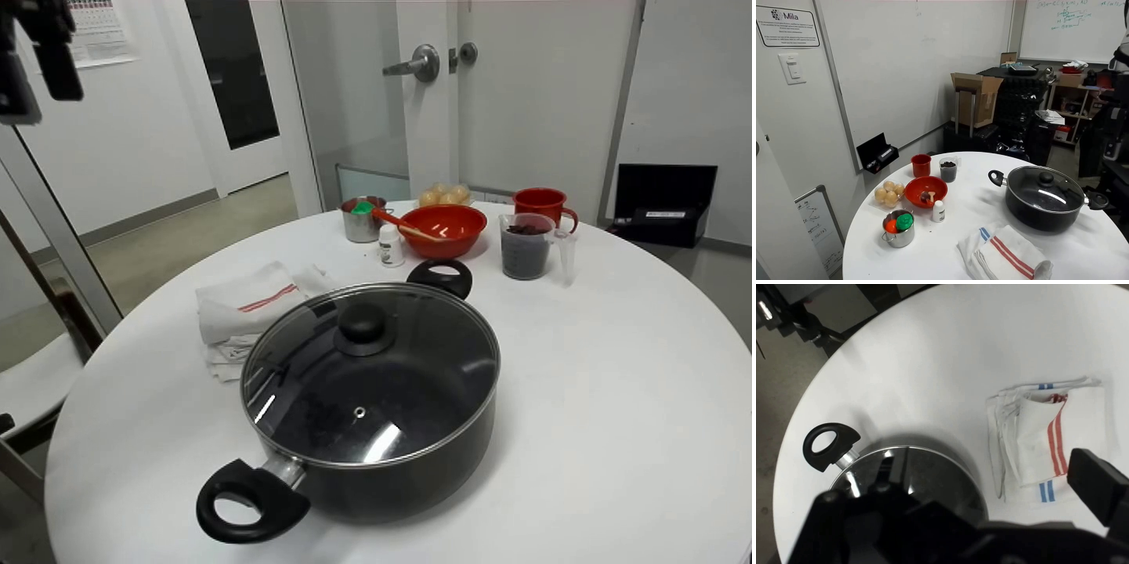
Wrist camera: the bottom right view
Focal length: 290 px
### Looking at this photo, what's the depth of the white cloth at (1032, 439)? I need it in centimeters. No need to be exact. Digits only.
47

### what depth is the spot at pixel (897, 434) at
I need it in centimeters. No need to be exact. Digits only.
53

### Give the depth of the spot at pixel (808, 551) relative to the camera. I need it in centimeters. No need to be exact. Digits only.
8

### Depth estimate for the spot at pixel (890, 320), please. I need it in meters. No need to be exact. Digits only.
0.48

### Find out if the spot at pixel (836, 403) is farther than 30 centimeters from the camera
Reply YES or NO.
YES

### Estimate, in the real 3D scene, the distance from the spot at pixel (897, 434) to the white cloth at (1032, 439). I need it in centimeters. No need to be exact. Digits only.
23

